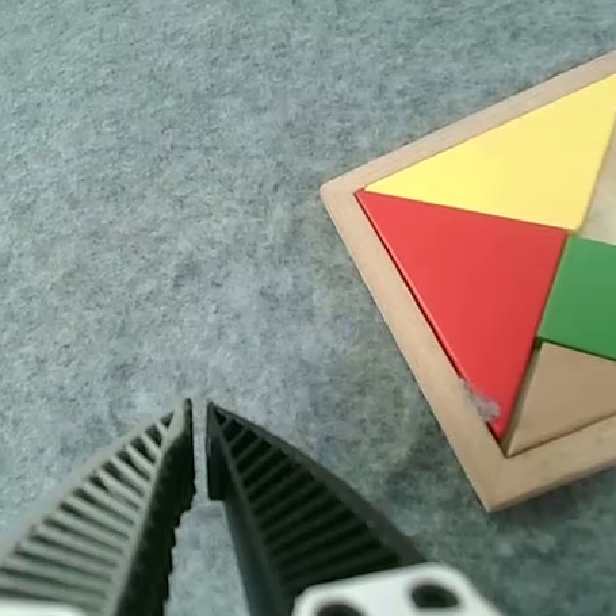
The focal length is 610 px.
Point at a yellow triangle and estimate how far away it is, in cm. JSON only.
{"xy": [532, 169], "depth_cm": 19.6}
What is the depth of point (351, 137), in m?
0.238
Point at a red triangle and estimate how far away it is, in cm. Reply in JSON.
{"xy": [478, 271], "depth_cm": 18.3}
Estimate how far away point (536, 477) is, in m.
0.154
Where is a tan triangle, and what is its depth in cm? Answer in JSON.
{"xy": [577, 387], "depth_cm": 16.0}
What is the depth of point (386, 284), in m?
0.192
